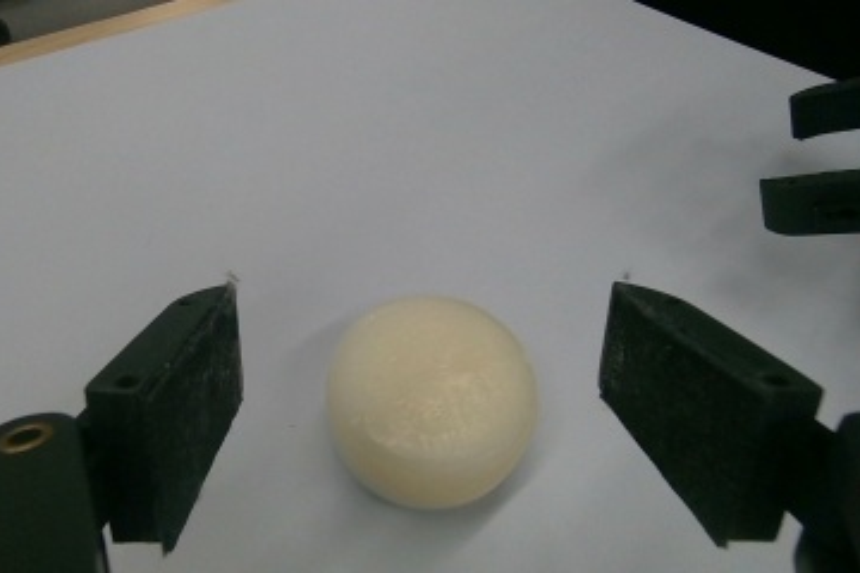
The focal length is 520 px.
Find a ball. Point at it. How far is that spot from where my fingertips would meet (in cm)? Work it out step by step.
Where the fingertips would meet: pixel (412, 321), depth ≈ 11.4 cm
Ball: pixel (433, 399), depth ≈ 15.2 cm
Forward = object depth − fingertip depth = 15.2 − 11.4 = 3.8 cm
Right of the fingertips ≈ 1.0 cm
Down from the fingertips ≈ 2.6 cm
Straight-line distance = √(forward² + right² + down²) = √(3.8² + 1.0² + 2.6²) = 4.7 cm
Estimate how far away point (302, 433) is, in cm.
17.9
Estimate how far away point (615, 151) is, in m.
0.283
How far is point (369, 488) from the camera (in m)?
0.168
